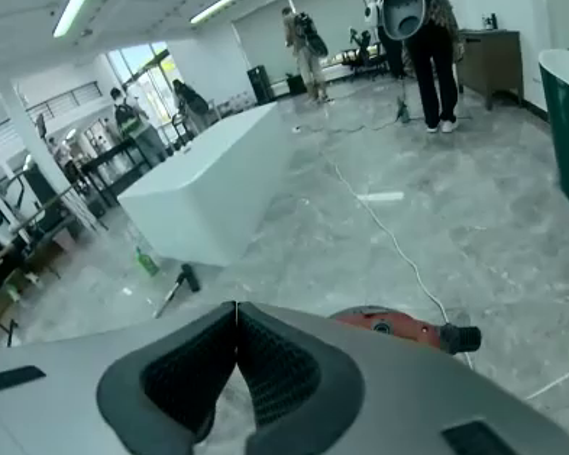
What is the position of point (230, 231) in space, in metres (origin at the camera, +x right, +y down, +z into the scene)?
(-0.303, 0.025, 1.232)

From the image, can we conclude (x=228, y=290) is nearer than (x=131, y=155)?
Yes

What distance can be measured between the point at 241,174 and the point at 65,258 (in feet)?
9.639

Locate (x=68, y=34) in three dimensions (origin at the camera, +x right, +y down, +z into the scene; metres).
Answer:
(-3.189, -2.938, 1.524)

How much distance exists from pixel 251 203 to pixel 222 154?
0.402m

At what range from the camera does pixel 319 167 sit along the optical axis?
1902 mm

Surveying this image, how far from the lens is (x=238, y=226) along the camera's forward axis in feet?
4.251

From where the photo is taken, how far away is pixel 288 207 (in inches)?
62.38

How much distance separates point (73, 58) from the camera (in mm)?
1894

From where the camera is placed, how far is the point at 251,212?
4.675 ft

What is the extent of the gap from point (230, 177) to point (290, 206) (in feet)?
1.761

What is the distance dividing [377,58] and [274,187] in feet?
15.184

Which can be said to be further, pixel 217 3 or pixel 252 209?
pixel 217 3

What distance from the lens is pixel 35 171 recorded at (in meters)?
1.996

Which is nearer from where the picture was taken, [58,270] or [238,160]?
[238,160]

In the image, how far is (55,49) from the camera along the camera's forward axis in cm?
157.4

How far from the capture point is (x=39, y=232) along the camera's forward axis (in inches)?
86.01

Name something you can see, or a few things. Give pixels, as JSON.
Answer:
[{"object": "vacuum", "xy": [394, 326]}]
